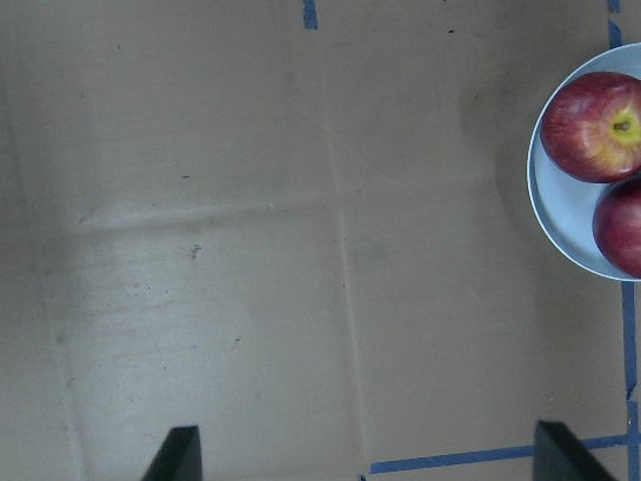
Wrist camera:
Is pixel (119, 241) in excess of 1 m from the lens? -> No
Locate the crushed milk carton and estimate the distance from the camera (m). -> I don't see any crushed milk carton in this image.
So how far is pixel (458, 51) from pixel (632, 179)? -> About 0.164 m apart.
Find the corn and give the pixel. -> The camera can't see the corn from here.
Point to the plate, then give the depth in m. -> (555, 211), 0.436 m
